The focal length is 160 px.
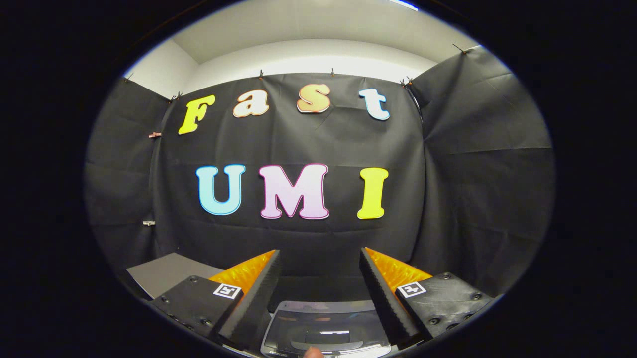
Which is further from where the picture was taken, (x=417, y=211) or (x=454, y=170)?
(x=417, y=211)

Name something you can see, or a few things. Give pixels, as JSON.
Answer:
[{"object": "person", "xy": [313, 353]}, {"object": "washing machine", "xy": [326, 330]}]

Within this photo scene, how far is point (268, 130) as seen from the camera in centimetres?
79.2

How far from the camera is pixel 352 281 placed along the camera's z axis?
2.556ft

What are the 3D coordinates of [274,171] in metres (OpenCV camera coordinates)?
(-0.235, -0.082, 0.782)

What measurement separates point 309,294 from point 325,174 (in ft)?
2.62

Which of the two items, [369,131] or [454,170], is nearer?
[454,170]

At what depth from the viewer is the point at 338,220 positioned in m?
0.79

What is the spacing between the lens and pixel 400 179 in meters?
0.82

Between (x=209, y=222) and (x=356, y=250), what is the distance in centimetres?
83.9

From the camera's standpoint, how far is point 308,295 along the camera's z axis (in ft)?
2.46

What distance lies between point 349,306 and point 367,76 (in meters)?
1.38

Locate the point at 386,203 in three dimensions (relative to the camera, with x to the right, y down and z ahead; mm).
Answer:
(339, 106, 814)

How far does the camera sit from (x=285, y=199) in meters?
0.78

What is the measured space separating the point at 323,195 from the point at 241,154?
0.50m

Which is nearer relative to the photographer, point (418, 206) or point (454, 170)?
point (454, 170)

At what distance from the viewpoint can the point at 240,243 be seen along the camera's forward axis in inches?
29.87

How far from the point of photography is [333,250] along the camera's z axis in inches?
31.01
